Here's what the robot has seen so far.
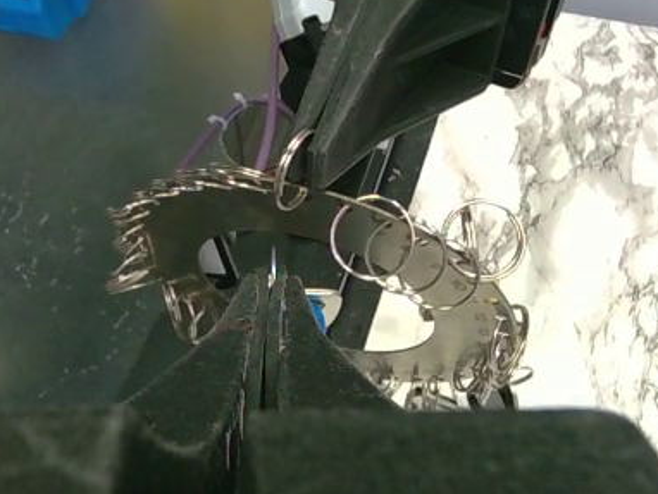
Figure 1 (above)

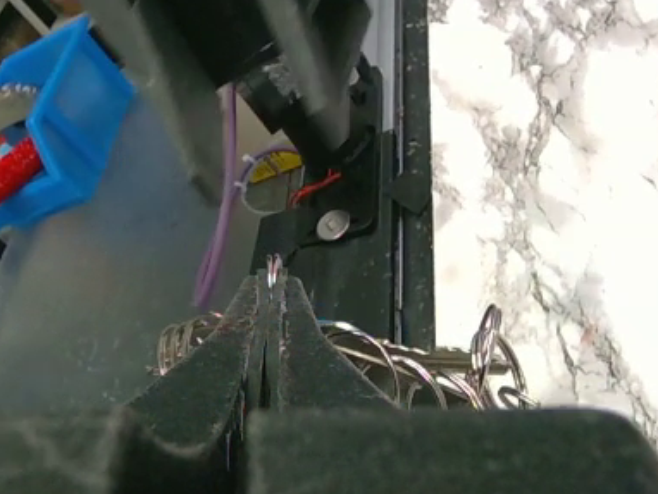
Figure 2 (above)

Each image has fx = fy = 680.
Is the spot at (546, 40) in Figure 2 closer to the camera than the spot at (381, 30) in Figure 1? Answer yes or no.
no
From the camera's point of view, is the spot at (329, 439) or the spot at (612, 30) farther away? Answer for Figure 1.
spot at (612, 30)
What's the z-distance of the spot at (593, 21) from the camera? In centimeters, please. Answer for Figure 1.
69.3
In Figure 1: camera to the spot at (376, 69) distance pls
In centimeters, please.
17.1
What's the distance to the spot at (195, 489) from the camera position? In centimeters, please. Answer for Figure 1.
4.8
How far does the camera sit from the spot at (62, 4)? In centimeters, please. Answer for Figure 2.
255.3
